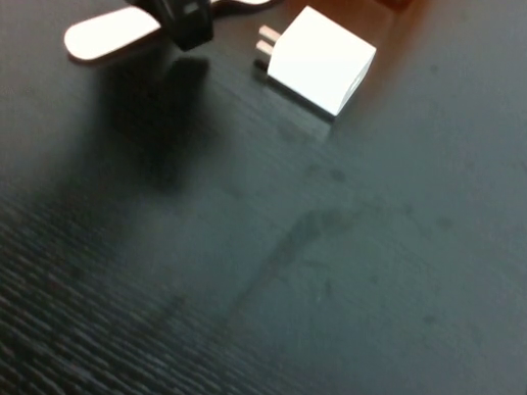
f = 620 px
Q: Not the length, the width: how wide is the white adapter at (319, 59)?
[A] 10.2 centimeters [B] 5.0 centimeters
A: B
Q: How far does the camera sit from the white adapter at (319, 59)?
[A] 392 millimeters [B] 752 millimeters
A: A
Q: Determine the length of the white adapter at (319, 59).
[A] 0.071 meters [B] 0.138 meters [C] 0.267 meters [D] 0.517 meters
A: A
